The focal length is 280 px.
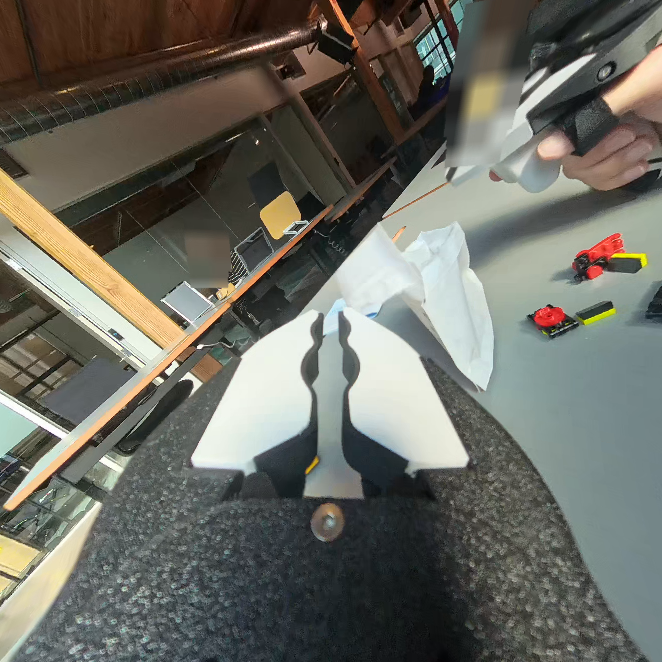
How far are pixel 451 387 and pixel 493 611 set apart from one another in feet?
0.166

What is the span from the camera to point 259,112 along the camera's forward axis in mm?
4547

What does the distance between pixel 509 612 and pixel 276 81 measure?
6.521m

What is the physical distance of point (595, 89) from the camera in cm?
16.9

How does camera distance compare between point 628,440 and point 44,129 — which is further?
point 44,129

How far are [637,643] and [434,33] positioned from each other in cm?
751.1

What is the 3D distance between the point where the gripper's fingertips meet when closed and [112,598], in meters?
0.118

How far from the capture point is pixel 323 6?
391.1 centimetres

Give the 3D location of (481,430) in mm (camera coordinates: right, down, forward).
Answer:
(38, 25, 71)

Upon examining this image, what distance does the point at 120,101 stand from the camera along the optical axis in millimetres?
2581

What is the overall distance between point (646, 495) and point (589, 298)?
0.129m

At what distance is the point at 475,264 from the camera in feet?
1.015

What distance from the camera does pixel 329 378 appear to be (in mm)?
323

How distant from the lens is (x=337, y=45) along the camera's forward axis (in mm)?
2291

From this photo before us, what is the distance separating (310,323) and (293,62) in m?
6.872

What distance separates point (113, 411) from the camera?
125.3 centimetres

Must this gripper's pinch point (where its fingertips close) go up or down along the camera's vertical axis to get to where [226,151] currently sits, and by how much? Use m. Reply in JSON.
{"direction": "up", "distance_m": 2.722}

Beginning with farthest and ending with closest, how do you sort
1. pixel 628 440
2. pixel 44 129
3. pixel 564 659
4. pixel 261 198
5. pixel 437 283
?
pixel 44 129
pixel 261 198
pixel 437 283
pixel 628 440
pixel 564 659

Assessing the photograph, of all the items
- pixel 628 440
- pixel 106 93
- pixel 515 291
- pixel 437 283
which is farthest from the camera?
pixel 106 93

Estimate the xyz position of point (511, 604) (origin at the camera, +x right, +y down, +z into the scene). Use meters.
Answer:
(0.027, 0.040, 0.041)

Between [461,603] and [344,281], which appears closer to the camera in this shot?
[461,603]

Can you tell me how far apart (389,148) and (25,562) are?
20.528 feet

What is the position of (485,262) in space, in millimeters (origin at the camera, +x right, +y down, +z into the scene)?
(167, -74, 299)

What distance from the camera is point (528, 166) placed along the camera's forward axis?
0.206 metres

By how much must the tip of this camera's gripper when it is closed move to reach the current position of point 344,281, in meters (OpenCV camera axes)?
(0.009, -0.023, 0.033)

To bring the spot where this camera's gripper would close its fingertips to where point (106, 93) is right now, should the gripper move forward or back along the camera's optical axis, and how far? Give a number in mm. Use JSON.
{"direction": "forward", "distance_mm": 2328}
